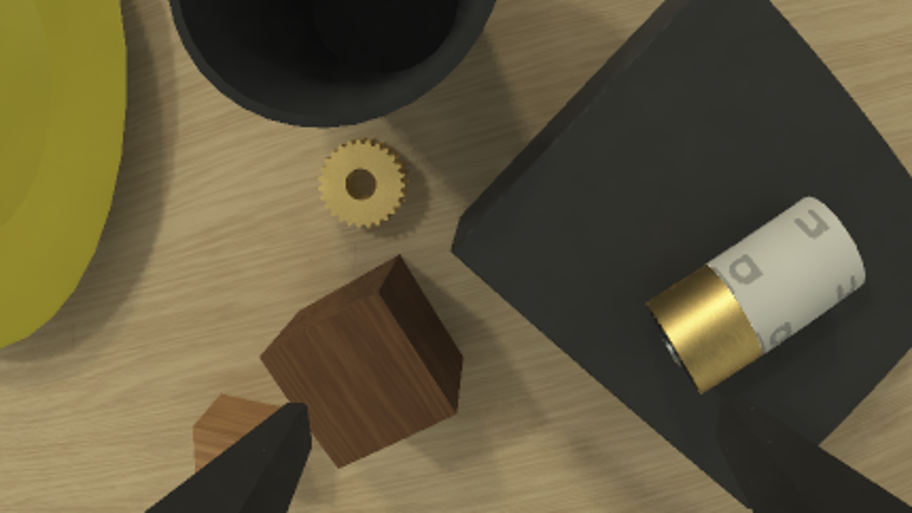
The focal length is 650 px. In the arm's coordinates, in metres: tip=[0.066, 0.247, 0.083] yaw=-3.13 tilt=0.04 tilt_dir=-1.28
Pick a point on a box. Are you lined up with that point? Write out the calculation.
Box: at (692, 191)
Where the gripper would land: (507, 293)
Gap right in the image ≈ 0.057 m
Gap up in the image ≈ 0.050 m
Image right, in the arm's axes = (cos(yaw), sin(yaw)) = (cos(-3.13), sin(-3.13)) = (-1.000, -0.012)
Image up, in the arm's axes = (-sin(yaw), cos(yaw)) = (0.012, -1.000)
Move = gap right × image right + gap up × image up = 0.057 × (-1.000, -0.012) + 0.050 × (0.012, -1.000) = (-0.056, -0.051) m
Target = tip + move = (0.066, 0.247) + (-0.056, -0.051) = (0.010, 0.196) m
Distance to move = √((-0.056)² + (-0.051)²) = 0.076 m
Lined up (within 0.02 m)? 0.076 ≥ 0.02, so no
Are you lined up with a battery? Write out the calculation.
Battery: at (758, 293)
Where the gripper would land: (507, 293)
Gap right in the image ≈ 0.068 m
Gap up in the image ≈ 0.026 m
Image right, in the arm's axes = (cos(yaw), sin(yaw)) = (cos(-3.13), sin(-3.13)) = (-1.000, -0.012)
Image up, in the arm's axes = (-sin(yaw), cos(yaw)) = (0.012, -1.000)
Move = gap right × image right + gap up × image up = 0.068 × (-1.000, -0.012) + 0.026 × (0.012, -1.000) = (-0.068, -0.027) m
Target = tip + move = (0.066, 0.247) + (-0.068, -0.027) = (-0.002, 0.220) m
Distance to move = √((-0.068)² + (-0.027)²) = 0.073 m
Lined up (within 0.02 m)? 0.073 ≥ 0.02, so no
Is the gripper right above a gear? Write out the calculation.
Gear: at (346, 191)
Where the gripper would land: (507, 293)
Gap right in the image ≈ -0.061 m
Gap up in the image ≈ 0.044 m
Image right, in the arm's axes = (cos(yaw), sin(yaw)) = (cos(-3.13), sin(-3.13)) = (-1.000, -0.012)
Image up, in the arm's axes = (-sin(yaw), cos(yaw)) = (0.012, -1.000)
Move = gap right × image right + gap up × image up = -0.061 × (-1.000, -0.012) + 0.044 × (0.012, -1.000) = (0.062, -0.043) m
Target = tip + move = (0.066, 0.247) + (0.062, -0.043) = (0.128, 0.204) m
Distance to move = √(0.062² + (-0.043)²) = 0.075 m
Lined up (within 0.02 m)? 0.075 ≥ 0.02, so no
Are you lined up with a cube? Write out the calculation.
Cube: at (367, 363)
Where the gripper would land: (507, 293)
Gap right in the image ≈ -0.049 m
Gap up in the image ≈ -0.009 m
Image right, in the arm's axes = (cos(yaw), sin(yaw)) = (cos(-3.13), sin(-3.13)) = (-1.000, -0.012)
Image up, in the arm's axes = (-sin(yaw), cos(yaw)) = (0.012, -1.000)
Move = gap right × image right + gap up × image up = -0.049 × (-1.000, -0.012) + (-0.009) × (0.012, -1.000) = (0.049, 0.010) m
Target = tip + move = (0.066, 0.247) + (0.049, 0.010) = (0.115, 0.257) m
Distance to move = √(0.049² + 0.010²) = 0.050 m
Lined up (within 0.02 m)? 0.050 ≥ 0.02, so no
